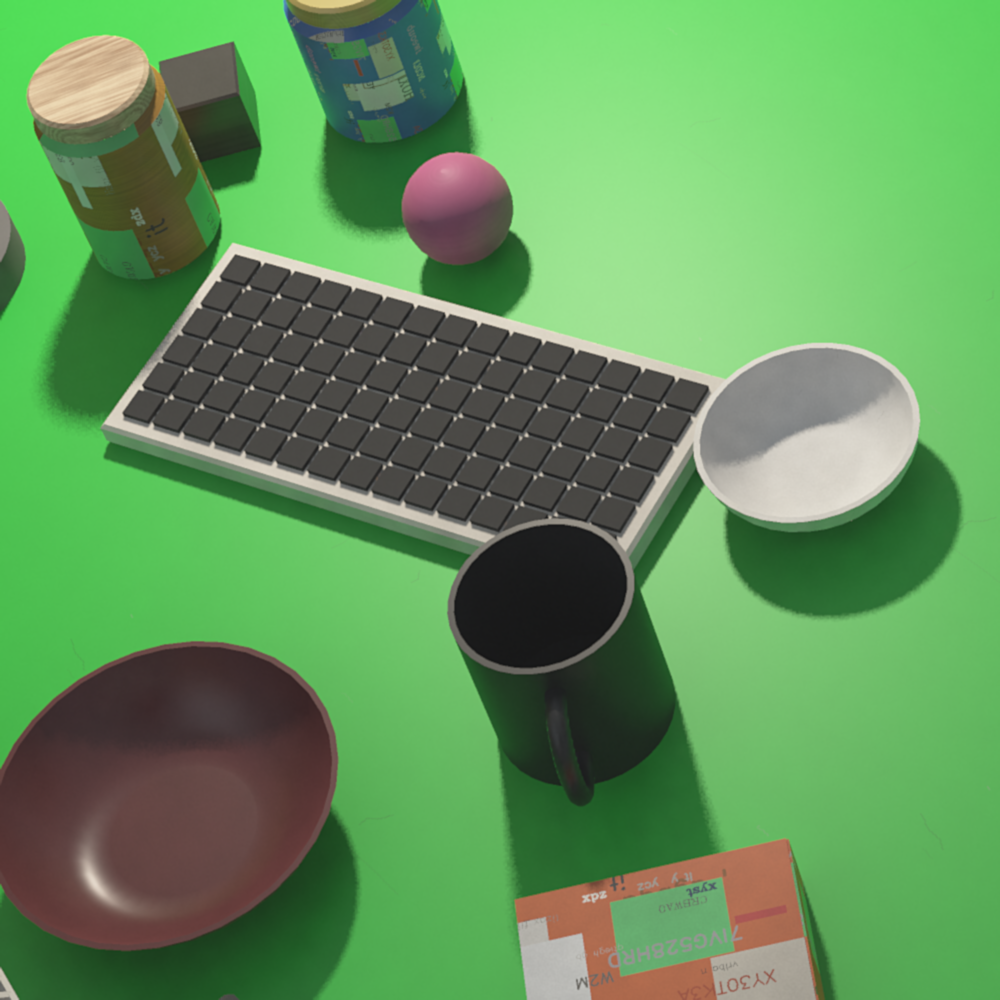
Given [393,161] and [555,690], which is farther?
[393,161]

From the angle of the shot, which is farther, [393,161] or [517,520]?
[393,161]

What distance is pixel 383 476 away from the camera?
1.794 m

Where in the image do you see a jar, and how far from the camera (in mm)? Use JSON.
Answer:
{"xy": [122, 157], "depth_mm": 1865}

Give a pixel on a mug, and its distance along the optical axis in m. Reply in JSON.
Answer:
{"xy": [551, 620], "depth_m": 1.709}

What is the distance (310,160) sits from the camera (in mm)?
1966

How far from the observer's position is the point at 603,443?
1.772 meters

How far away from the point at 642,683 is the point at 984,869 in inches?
6.80

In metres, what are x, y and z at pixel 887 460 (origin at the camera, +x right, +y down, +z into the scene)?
(0.182, -0.019, 1.736)

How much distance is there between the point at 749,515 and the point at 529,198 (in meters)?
0.280

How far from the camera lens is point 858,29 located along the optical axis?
192.6 centimetres

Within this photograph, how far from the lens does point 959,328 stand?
1.785 meters

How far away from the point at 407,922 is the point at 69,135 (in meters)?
0.459

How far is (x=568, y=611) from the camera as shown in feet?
5.598

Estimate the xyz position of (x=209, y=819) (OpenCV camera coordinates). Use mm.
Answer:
(-134, 148, 1708)

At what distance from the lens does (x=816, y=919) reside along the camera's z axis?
1599 millimetres

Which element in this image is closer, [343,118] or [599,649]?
[599,649]

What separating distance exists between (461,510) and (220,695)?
14.7 centimetres

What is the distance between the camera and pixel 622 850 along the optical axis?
1646 millimetres
